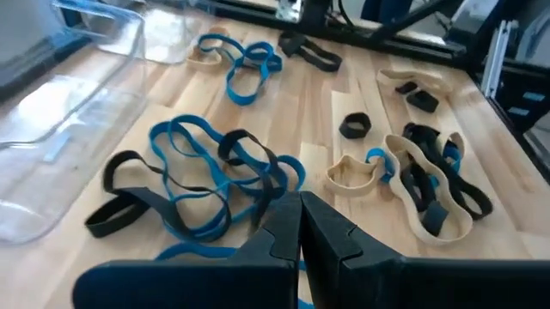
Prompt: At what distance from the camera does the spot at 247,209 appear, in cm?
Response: Roughly 27.7 centimetres

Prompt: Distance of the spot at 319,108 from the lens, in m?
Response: Roughly 0.429 metres

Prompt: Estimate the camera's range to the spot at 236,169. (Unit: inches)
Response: Roughly 12.5 inches

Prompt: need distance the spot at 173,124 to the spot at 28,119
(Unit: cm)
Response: Roughly 16.0 centimetres

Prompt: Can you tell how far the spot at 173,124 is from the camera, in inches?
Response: Roughly 12.9 inches

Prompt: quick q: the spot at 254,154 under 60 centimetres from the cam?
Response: Yep

